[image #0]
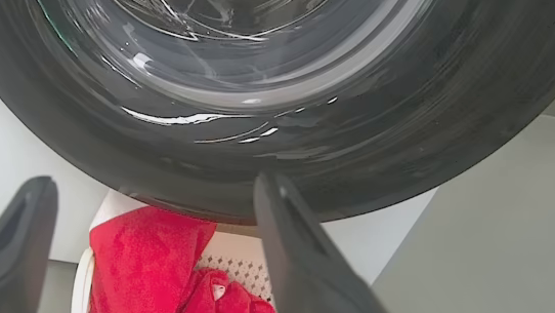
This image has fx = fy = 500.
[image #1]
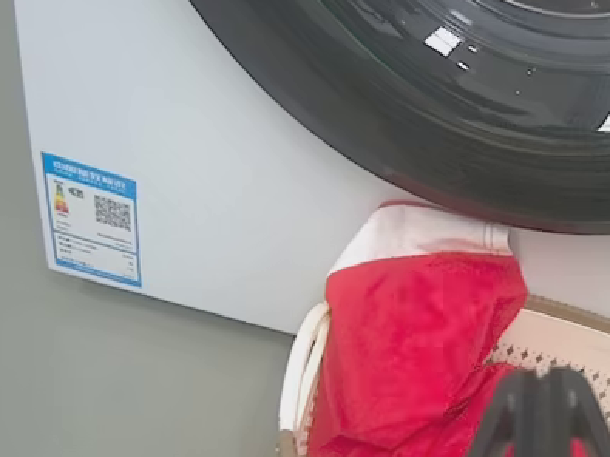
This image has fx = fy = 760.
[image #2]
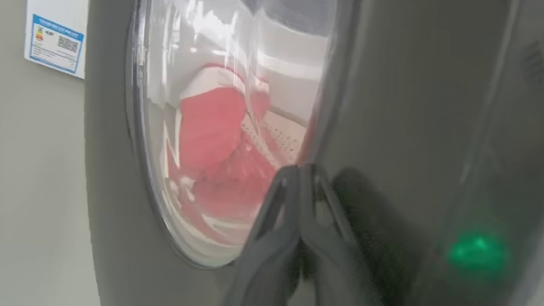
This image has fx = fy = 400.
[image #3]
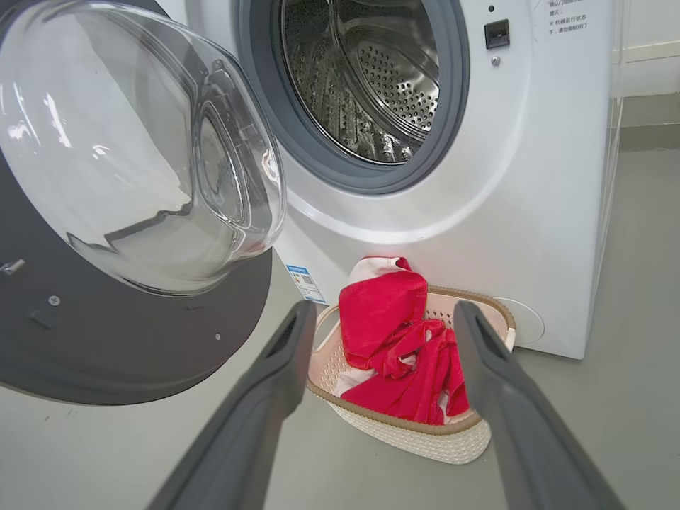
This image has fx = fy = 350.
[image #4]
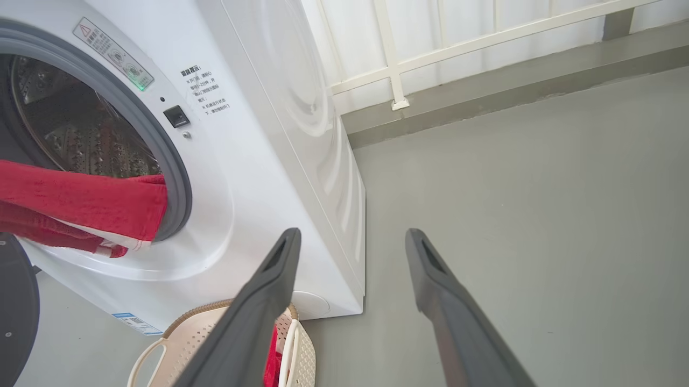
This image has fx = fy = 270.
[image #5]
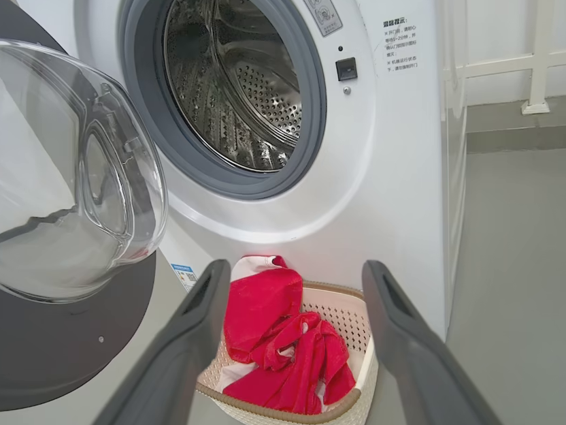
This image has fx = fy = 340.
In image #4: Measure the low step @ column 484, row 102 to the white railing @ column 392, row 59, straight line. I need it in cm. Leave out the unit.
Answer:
38.1
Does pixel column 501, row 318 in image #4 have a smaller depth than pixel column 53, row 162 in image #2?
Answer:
yes
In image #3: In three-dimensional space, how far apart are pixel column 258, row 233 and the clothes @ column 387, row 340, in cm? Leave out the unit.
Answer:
26.4
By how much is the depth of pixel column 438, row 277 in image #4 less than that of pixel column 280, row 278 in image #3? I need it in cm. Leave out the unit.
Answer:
92.8
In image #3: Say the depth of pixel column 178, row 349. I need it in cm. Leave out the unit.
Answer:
35.0
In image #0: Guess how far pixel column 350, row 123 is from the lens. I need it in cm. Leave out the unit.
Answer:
46.3
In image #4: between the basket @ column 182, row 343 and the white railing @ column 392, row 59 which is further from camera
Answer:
white railing
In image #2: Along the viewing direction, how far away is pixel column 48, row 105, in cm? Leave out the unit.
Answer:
68.7
